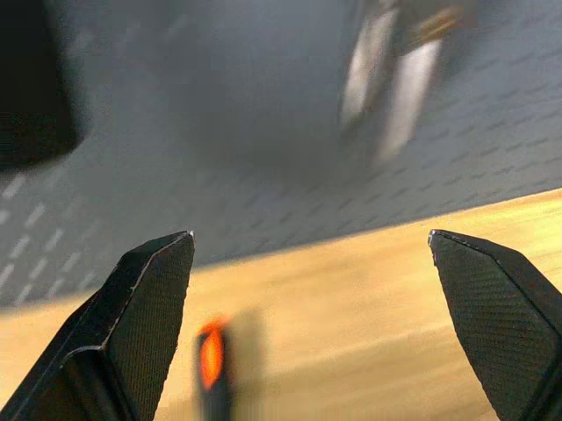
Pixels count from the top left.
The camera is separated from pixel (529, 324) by 63mm.
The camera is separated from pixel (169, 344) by 83mm.
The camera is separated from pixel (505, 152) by 288mm.
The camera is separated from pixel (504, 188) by 316mm.
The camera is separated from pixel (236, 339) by 252mm.
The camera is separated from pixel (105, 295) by 67mm.
